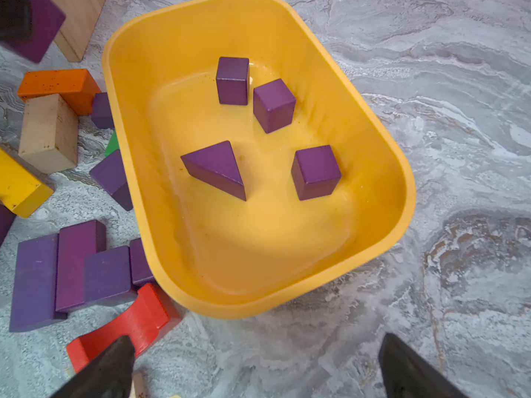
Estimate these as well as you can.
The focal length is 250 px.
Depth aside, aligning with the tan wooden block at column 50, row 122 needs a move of 17.8cm to the left and 5.2cm up.
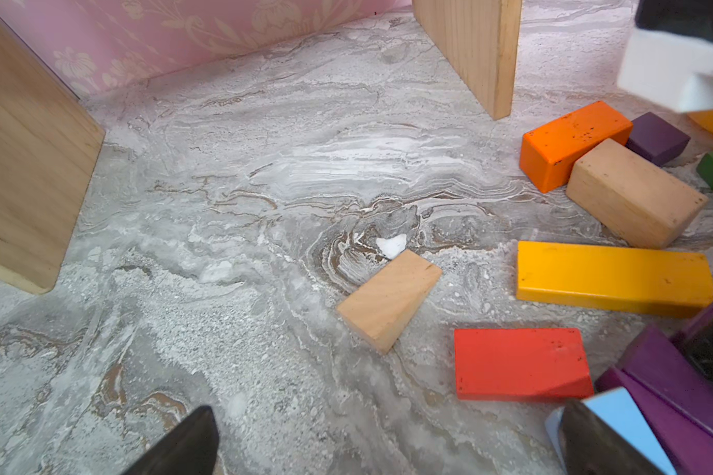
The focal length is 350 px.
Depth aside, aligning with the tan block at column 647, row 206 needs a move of 13.5cm to the right and 1.2cm up.
